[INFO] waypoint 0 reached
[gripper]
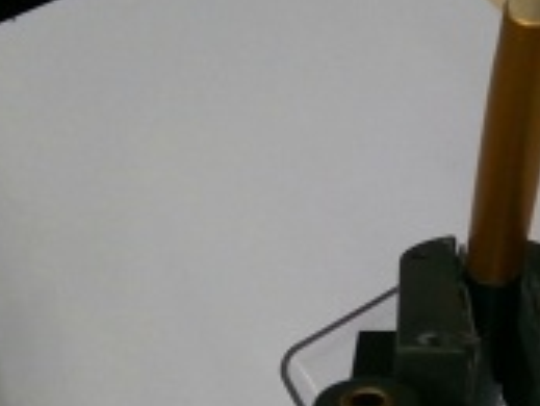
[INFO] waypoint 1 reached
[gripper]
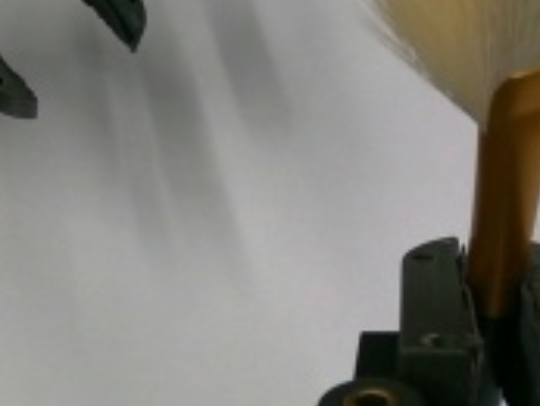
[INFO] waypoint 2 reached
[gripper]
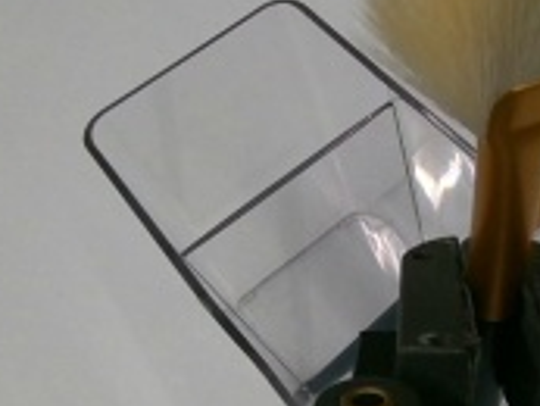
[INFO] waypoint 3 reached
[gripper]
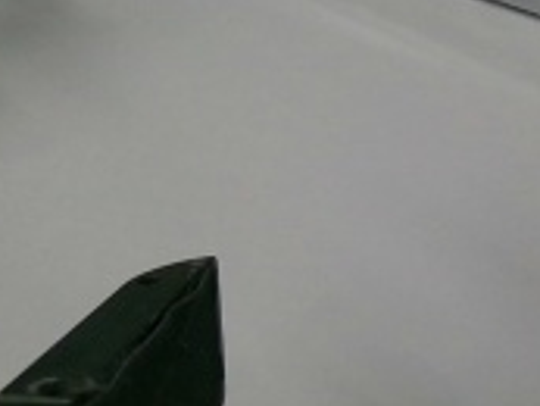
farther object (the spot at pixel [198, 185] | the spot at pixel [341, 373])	The spot at pixel [198, 185].
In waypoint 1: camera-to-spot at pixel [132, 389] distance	27.2 cm.
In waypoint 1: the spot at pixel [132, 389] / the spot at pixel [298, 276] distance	7.6 cm.
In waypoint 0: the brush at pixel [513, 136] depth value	8.2 cm.
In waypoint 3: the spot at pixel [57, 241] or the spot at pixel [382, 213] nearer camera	The spot at pixel [382, 213].
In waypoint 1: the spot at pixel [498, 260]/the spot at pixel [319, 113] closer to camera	The spot at pixel [498, 260].
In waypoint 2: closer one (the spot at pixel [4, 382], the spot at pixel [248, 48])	The spot at pixel [248, 48].
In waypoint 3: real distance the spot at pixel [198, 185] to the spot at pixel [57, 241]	5.1 cm.
